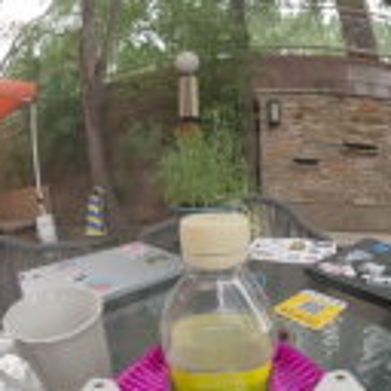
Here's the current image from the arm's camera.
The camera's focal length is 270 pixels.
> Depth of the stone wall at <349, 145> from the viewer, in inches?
111.0 inches
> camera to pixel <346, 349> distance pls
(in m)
0.220 meters
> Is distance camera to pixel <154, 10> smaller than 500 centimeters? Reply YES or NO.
YES
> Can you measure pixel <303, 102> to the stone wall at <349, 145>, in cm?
76.0 centimeters
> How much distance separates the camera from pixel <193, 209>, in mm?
523 millimeters
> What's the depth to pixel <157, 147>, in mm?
2845 millimeters
